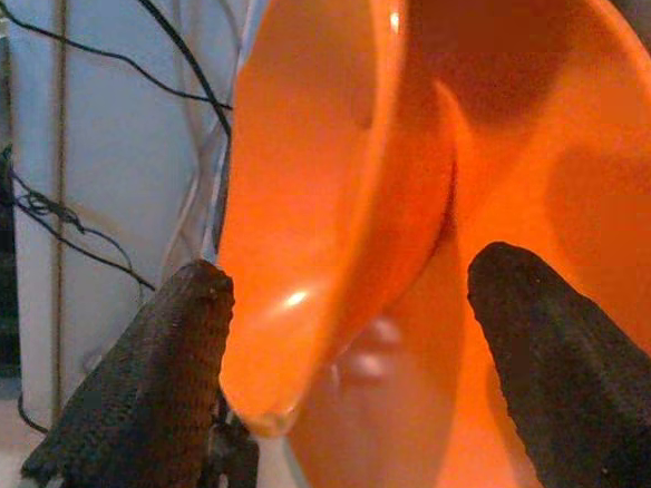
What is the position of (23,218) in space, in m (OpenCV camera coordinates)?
(-0.308, -0.025, 0.452)

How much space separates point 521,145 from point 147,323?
11.0cm

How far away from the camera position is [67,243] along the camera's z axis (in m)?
0.494

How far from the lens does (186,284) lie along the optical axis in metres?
0.088

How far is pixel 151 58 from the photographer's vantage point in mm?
413

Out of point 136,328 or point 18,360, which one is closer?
point 136,328

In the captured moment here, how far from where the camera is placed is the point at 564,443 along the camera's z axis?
6.8cm

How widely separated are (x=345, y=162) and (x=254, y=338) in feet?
0.337

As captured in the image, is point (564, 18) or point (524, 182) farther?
point (524, 182)

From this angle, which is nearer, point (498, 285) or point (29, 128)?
point (498, 285)

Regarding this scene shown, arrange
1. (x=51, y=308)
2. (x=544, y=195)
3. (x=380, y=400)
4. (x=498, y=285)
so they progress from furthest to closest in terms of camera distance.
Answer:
(x=51, y=308)
(x=380, y=400)
(x=544, y=195)
(x=498, y=285)

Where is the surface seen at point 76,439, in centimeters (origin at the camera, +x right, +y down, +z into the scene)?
(-3.3, 2.6, 5.7)

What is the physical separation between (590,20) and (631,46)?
0.012m

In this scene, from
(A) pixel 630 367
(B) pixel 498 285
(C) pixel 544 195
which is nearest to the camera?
(A) pixel 630 367

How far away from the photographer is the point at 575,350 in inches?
2.62

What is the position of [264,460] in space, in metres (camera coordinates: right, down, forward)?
(-0.049, 0.176, 0.359)

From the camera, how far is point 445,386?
0.519 feet

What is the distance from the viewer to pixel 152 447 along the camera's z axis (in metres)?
0.062

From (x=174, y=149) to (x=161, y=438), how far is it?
0.443m

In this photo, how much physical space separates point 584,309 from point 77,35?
1.501 feet

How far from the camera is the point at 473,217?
14.9 centimetres

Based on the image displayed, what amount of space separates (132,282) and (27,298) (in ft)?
0.374

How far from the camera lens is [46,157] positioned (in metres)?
0.432
